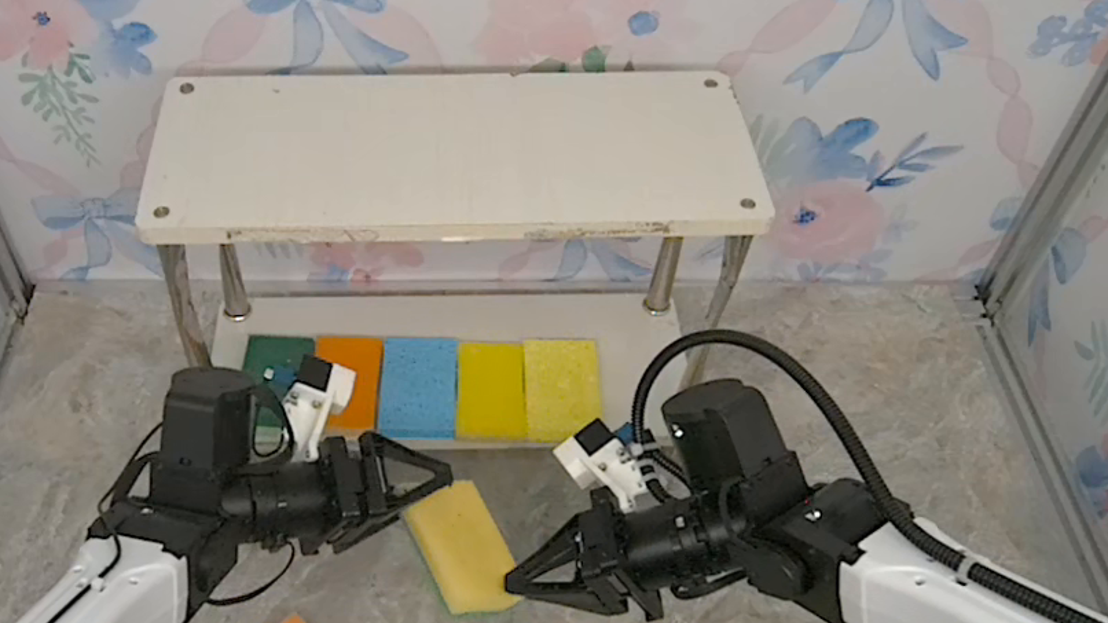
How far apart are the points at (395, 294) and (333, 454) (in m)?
0.517
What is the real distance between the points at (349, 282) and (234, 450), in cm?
58.9
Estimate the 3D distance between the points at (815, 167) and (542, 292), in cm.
33.6
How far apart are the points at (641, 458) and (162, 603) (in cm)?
36.4
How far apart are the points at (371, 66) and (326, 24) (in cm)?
6.3
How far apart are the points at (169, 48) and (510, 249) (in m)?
0.447
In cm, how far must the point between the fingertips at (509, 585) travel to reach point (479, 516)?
6.3
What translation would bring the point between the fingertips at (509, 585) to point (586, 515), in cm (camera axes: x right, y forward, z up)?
5.4, -2.5, 5.6
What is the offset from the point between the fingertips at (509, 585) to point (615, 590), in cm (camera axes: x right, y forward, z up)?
6.9, -6.4, 0.8
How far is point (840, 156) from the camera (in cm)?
112.9
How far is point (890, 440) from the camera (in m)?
1.098
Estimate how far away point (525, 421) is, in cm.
101.5
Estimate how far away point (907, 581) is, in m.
0.566
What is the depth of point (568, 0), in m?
0.994
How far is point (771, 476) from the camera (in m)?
0.661
